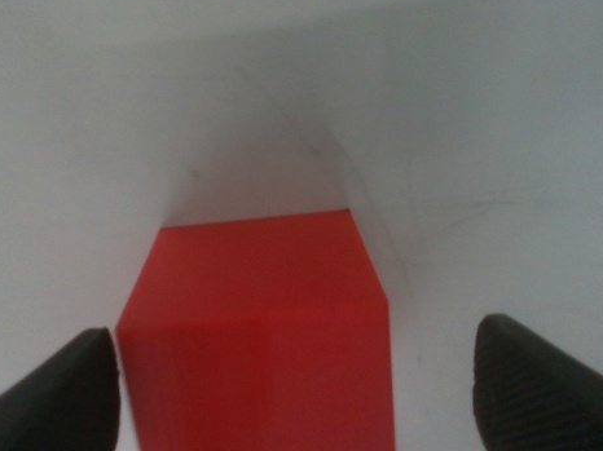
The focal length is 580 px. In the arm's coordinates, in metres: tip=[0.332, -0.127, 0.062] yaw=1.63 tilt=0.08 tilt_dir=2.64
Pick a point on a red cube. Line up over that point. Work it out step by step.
Red cube: pixel (256, 325)
Spot straight below the gripper: (306, 361)
Error right in the image ~ -0.009 m
Error up in the image ~ 0.015 m
Image right, in the arm's axes = (cos(yaw), sin(yaw)) = (cos(1.63), sin(1.63)) = (-0.059, 0.998)
Image up, in the arm's axes = (-sin(yaw), cos(yaw)) = (-0.998, -0.059)
Move = error right * image right + error up * image up = -0.009 * (-0.059, 0.998) + 0.015 * (-0.998, -0.059) = (-0.014, -0.010) m
Target = tip + move = (0.332, -0.127) + (-0.014, -0.010) = (0.318, -0.137) m
Length of the move = sqrt((-0.014)**2 + (-0.010)**2) = 0.017 m
Lined up already (within 0.02 m)? 0.017 < 0.02, so yes
